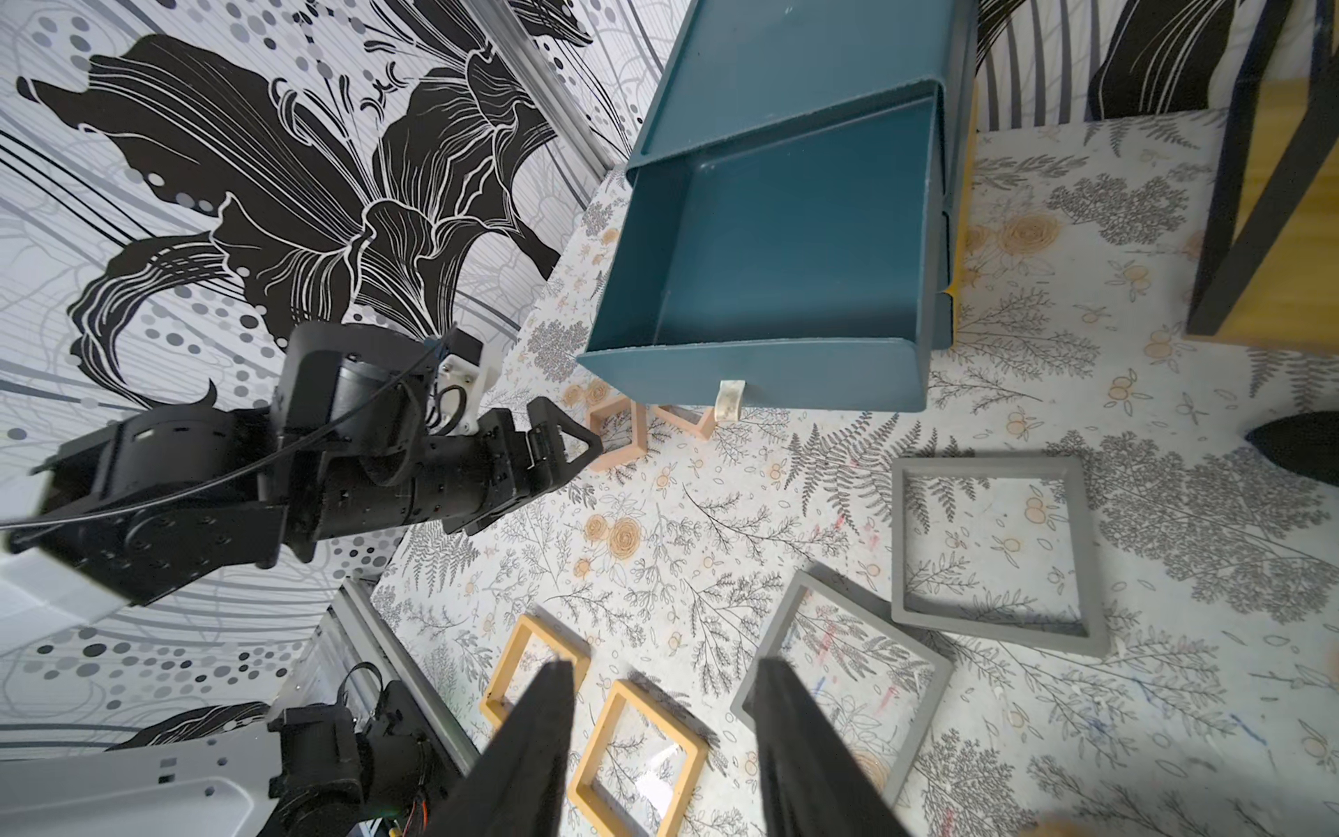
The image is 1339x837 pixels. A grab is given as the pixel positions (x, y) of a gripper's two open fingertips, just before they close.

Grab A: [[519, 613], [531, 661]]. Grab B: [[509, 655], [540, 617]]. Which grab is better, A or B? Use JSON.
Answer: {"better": "A", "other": "finger_hits_object"}

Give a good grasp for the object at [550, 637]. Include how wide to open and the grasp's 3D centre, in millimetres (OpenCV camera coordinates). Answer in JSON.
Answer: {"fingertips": [[537, 593], [549, 667]], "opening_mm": 71, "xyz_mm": [-121, 198, 473]}

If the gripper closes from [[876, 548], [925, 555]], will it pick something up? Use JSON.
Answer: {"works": true}

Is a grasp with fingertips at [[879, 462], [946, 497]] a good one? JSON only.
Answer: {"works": false, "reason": "blocked"}

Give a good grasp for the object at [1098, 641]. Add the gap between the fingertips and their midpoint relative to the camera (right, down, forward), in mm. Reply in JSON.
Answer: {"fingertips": [[861, 537], [942, 558]], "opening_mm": 53, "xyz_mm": [172, 87, 340]}

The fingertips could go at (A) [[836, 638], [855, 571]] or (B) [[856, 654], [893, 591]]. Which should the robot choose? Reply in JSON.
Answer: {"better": "A", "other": "blocked"}

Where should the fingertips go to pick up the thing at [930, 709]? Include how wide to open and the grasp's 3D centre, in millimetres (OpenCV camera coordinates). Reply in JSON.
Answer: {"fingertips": [[860, 639], [878, 599]], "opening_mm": 29, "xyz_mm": [147, 133, 332]}

